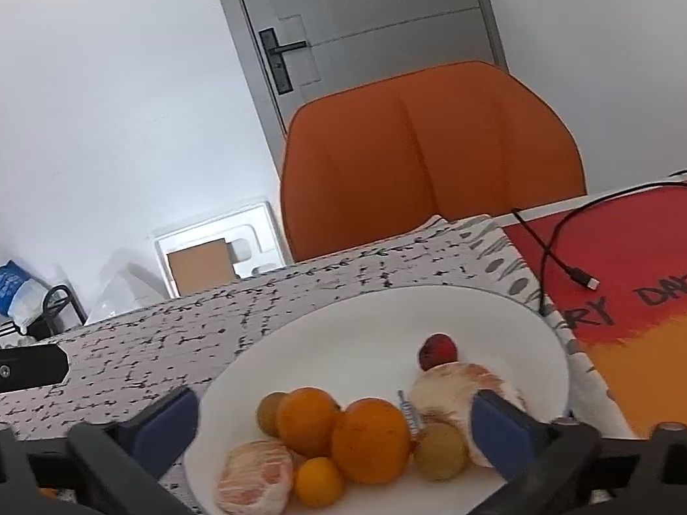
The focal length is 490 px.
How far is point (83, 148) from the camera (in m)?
1.67
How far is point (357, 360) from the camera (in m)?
0.32
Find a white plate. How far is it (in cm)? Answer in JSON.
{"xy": [501, 324], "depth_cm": 27.5}
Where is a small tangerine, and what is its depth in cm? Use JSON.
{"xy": [318, 481], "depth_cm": 21.7}
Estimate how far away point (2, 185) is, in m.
1.70
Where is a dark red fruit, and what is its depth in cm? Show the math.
Pixel: (438, 350)
Endpoints: (418, 356), (456, 344)
Size in the image = √((456 − 418)² + (356 − 344)²) = 40 px
Actual size ≈ 2.4 cm
Depth = focal length × actual size / size in the image = 490 × 2.4 / 40 = 29.4 cm
